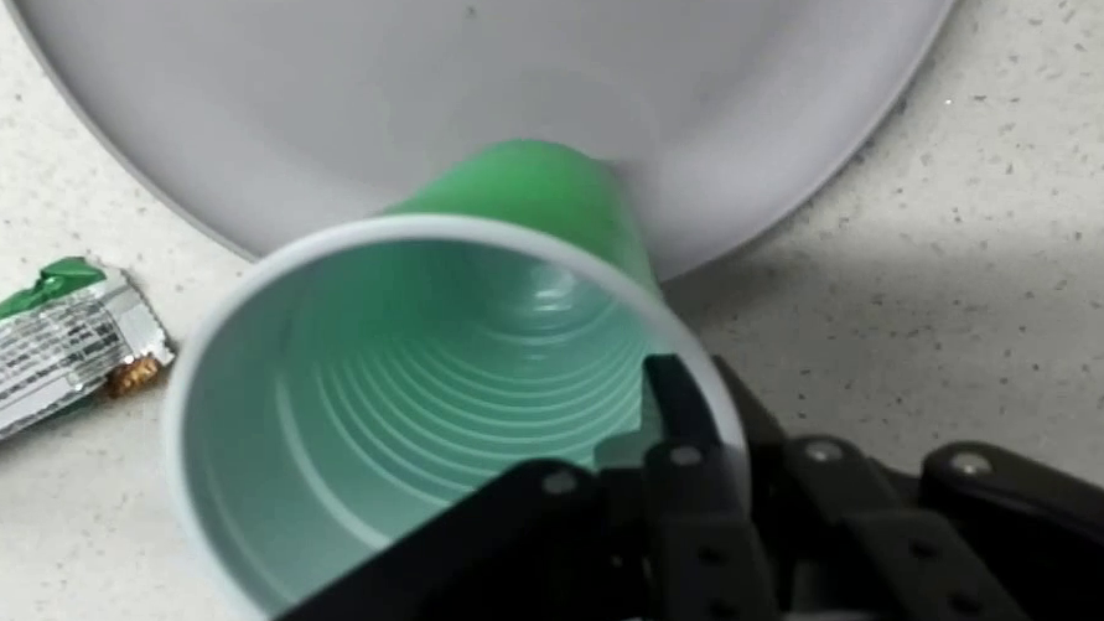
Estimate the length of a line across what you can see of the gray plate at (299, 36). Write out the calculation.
Actual span ≈ 23.6 cm
Edges: (56, 79), (907, 79)
Span in the image = 907 − 56 = 851 px
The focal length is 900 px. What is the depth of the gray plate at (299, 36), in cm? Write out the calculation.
Distance from the camera = focal length × actual span ÷ span in the image = 900 × 23.6 ÷ 851 = 25.0 cm
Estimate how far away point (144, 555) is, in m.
0.342
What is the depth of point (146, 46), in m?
0.259
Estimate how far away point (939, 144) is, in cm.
26.6
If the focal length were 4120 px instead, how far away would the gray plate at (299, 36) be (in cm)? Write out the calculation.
Distance from the camera = focal length × actual span ÷ span in the image = 4120 × 23.6 ÷ 851 = 114.3 cm
